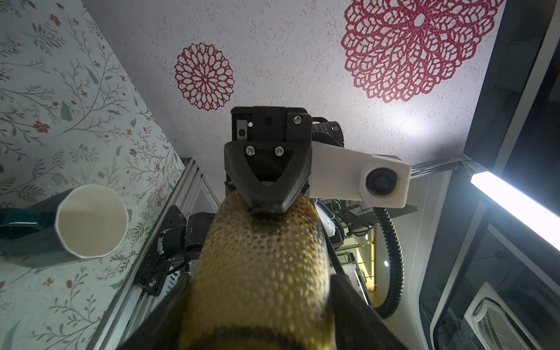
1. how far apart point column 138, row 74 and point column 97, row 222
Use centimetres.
Around 45.9 cm
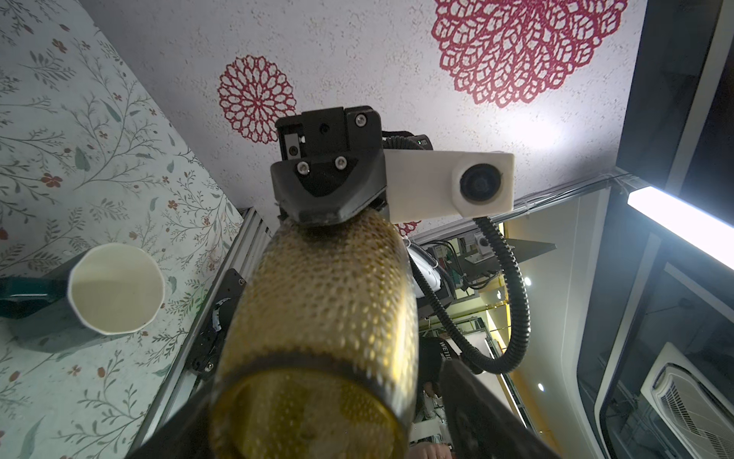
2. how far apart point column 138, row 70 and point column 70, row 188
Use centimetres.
Around 34.1 cm
